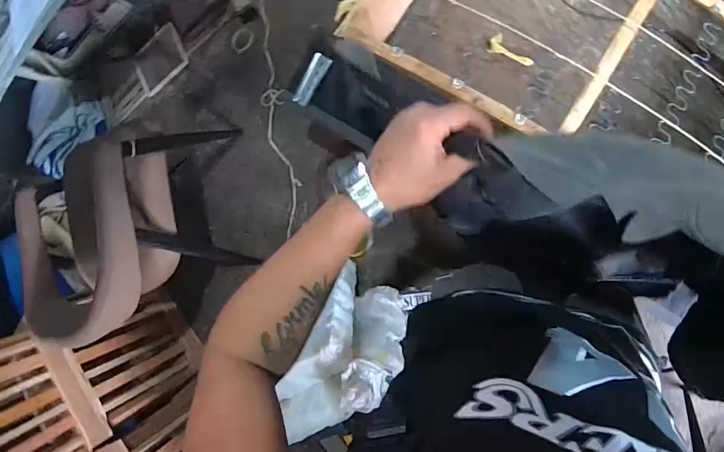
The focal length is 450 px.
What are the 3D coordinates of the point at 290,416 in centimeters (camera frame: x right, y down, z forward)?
(-20.7, 48.7, 109.4)

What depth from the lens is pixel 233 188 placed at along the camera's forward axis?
1.545 metres

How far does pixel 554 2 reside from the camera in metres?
1.156

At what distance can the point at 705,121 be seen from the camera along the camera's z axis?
103.4 centimetres

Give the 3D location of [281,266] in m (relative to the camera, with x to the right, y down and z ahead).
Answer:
(-0.070, 0.035, 0.381)

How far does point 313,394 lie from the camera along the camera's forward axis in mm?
1064

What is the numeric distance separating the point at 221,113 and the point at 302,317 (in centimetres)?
130.5

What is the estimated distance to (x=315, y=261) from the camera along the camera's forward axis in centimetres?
38.2

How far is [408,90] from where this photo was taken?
99.2 centimetres

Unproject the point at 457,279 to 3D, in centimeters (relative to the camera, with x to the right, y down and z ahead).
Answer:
(16.3, 9.4, 77.2)

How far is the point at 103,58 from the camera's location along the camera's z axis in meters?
1.551

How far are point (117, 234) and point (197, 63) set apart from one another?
879 millimetres

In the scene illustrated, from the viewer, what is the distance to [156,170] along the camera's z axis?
3.554 ft

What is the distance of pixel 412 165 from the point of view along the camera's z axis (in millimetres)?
366
